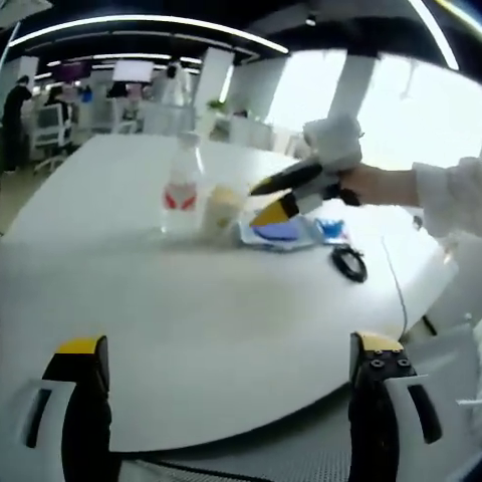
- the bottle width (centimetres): 4.7
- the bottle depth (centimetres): 32.8
